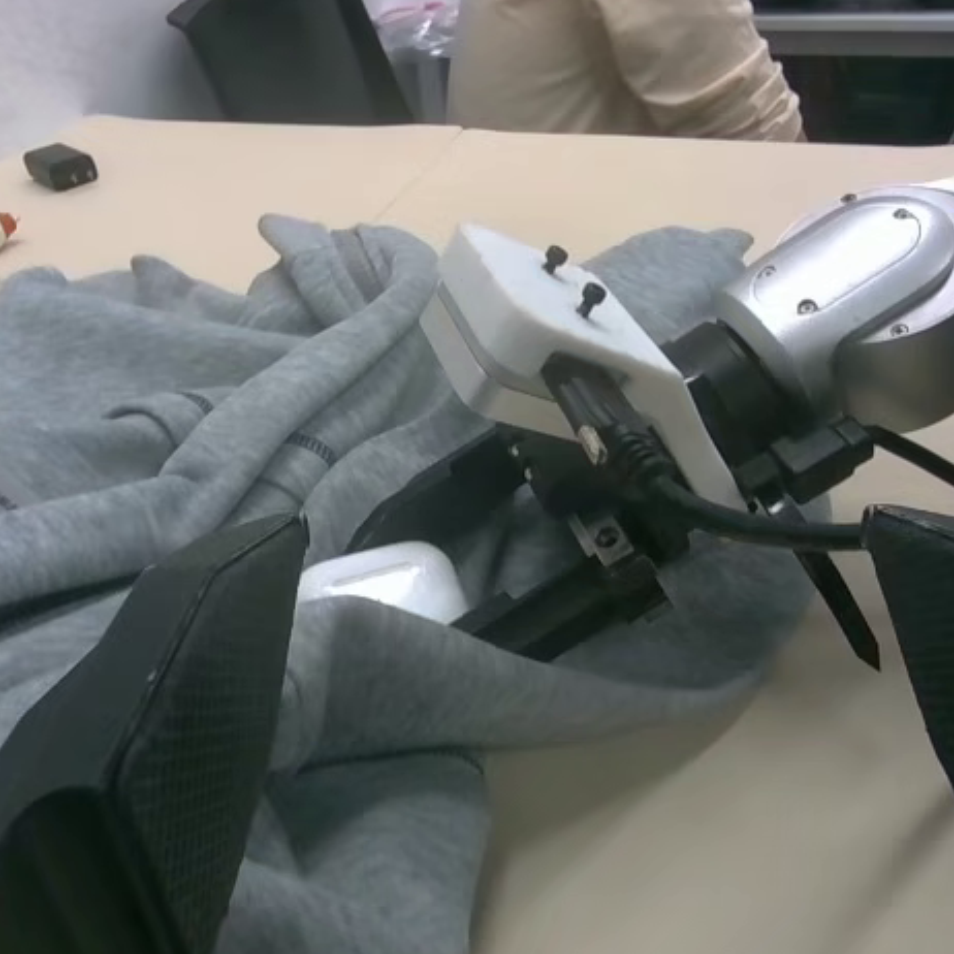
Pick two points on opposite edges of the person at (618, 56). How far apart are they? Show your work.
Actual span ≈ 34.0 cm
Edge pixels: (452, 50), (778, 62)
Span in the image = √((778 − 452)² + (62 − 50)²) = 326 px
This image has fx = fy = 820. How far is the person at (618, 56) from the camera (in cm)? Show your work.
Depth = focal length × actual span ÷ span in the image = 820 × 34.0 ÷ 326 = 85.5 cm
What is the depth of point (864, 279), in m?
0.208
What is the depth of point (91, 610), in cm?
21.4
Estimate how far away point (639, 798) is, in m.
0.220
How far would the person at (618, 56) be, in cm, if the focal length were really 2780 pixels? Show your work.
Depth = focal length × actual span ÷ span in the image = 2780 × 34.0 ÷ 326 = 289.9 cm
